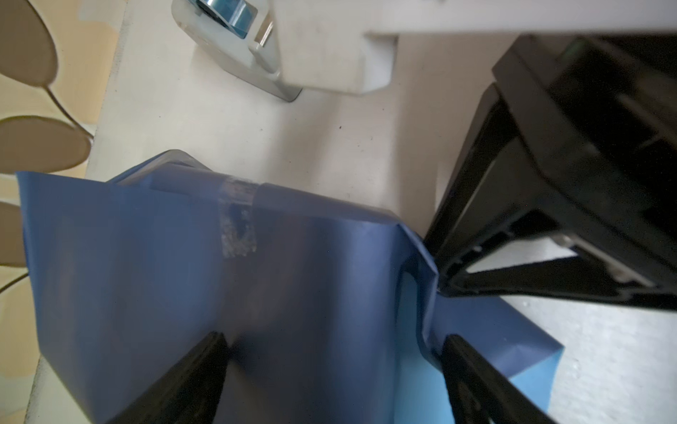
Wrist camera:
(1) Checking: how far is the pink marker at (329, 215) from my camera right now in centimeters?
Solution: This image doesn't seem to have a pink marker in it.
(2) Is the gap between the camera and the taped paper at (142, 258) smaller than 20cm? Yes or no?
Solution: Yes.
